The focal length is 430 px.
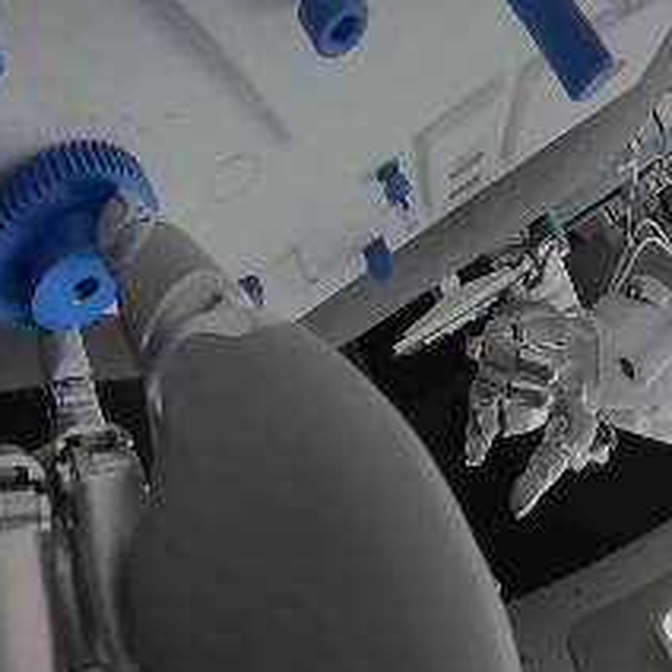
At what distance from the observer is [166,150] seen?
0.122m

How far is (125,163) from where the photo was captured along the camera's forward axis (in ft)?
0.355

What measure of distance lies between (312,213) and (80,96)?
15.0cm

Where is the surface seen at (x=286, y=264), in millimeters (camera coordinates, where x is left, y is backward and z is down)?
(30, -270, -36)

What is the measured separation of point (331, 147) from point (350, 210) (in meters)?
0.084

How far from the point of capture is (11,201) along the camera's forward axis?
0.087m

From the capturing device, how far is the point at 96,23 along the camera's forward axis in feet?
0.242

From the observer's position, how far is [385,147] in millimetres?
208

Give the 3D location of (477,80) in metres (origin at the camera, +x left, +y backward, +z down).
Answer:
(-0.073, -0.198, -0.096)

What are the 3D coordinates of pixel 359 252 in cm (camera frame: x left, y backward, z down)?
(-1.9, -33.6, -5.1)

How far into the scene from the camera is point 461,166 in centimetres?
26.5

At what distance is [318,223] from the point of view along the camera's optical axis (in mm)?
245

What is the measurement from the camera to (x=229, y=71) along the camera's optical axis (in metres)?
0.112

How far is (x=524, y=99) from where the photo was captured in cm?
23.2

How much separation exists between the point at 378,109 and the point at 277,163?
1.80 inches

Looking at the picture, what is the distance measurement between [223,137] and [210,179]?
18 mm
